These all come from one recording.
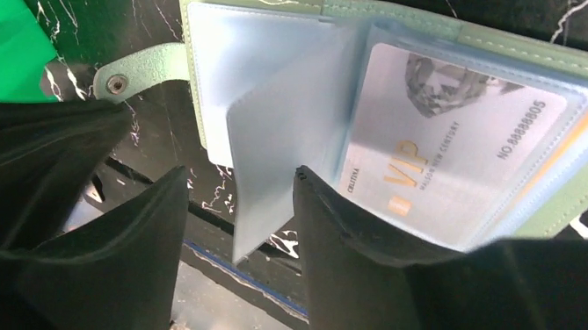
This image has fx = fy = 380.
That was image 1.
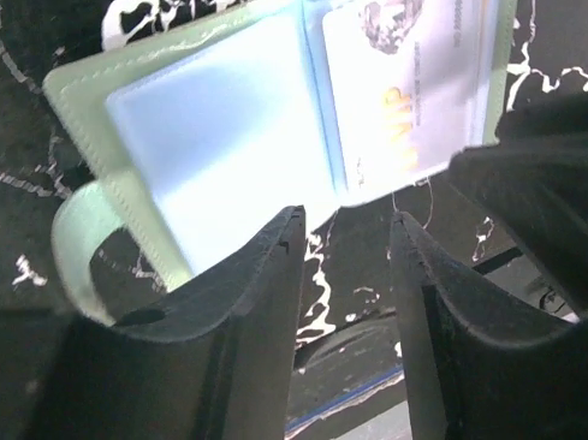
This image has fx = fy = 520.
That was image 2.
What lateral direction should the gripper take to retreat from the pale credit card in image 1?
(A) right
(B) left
B
